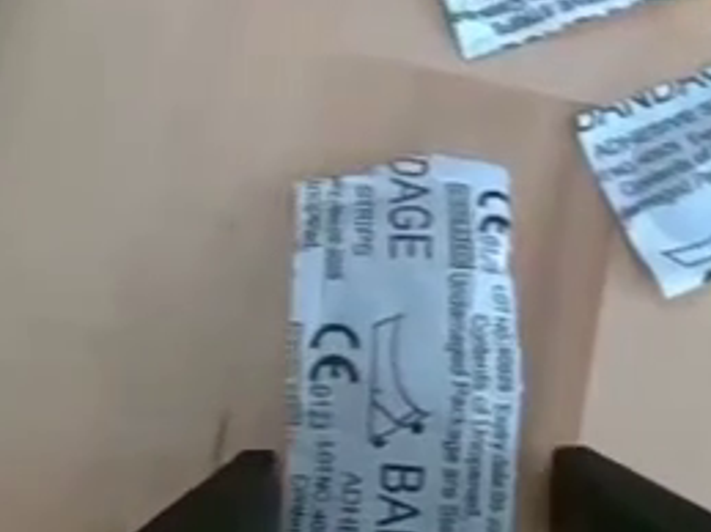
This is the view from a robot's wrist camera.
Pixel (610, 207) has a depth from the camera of 4.7 in.
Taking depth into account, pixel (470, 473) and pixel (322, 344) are 0.9 in apart.
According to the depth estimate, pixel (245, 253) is 4.6 in from the camera.
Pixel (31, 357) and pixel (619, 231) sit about 3.1 in from each other.
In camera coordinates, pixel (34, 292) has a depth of 4.5 in.
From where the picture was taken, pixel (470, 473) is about 4.1 in away.
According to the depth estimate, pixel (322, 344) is 4.2 in from the camera.
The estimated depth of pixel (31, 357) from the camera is 4.4 in.
